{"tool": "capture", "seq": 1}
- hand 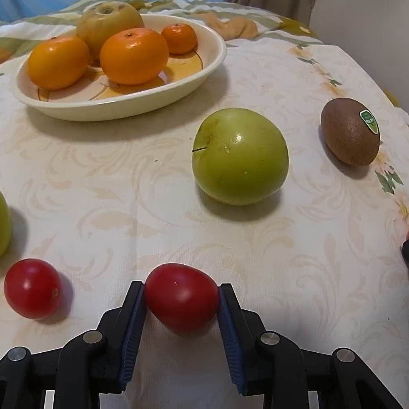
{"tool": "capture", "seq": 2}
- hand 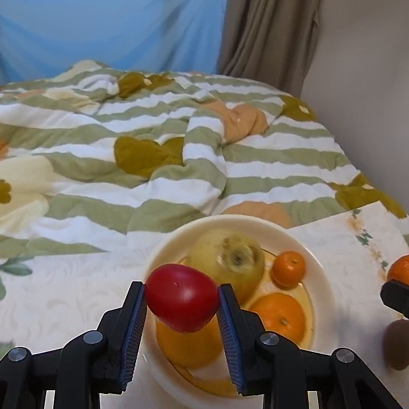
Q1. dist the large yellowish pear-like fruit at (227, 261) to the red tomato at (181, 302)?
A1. 4.3 in

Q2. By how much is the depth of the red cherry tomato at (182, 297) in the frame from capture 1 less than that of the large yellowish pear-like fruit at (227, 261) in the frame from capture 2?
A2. 3.9 in

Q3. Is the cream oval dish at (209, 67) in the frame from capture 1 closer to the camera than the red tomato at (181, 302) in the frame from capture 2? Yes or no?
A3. no

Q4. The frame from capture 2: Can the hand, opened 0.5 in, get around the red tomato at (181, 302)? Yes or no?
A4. no

